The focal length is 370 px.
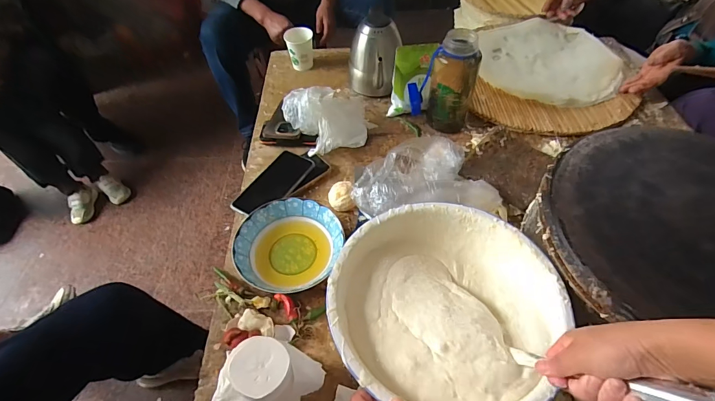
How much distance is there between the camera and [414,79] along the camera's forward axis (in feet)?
2.533

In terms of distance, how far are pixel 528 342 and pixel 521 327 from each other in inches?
1.05

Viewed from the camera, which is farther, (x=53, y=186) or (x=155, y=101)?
(x=155, y=101)

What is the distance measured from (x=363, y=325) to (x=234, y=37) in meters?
1.055

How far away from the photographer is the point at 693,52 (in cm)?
80.2

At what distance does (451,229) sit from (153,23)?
6.396 feet

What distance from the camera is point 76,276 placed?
3.645 feet

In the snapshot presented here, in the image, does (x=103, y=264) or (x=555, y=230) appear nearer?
(x=555, y=230)

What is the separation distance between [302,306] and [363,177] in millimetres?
240

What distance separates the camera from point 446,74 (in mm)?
675

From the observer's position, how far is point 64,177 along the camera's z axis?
1283 mm

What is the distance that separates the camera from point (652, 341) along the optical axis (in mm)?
303

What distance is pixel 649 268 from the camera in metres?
0.421

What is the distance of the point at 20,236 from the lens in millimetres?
1211

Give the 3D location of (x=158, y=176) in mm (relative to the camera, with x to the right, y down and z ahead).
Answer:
(-742, -91, 1376)

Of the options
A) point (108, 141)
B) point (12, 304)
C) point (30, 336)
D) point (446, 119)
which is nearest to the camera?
point (30, 336)

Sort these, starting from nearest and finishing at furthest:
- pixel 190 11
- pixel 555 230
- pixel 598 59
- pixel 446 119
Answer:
pixel 555 230
pixel 446 119
pixel 598 59
pixel 190 11

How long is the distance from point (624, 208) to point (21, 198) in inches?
68.97

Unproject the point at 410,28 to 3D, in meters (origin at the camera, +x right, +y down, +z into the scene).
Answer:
(0.329, -1.063, 2.268)

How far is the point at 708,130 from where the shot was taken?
0.749 meters

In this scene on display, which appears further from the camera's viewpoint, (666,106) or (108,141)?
(108,141)

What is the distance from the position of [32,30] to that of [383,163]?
1349 mm

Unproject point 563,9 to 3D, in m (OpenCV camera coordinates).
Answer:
(0.538, -0.501, 0.964)
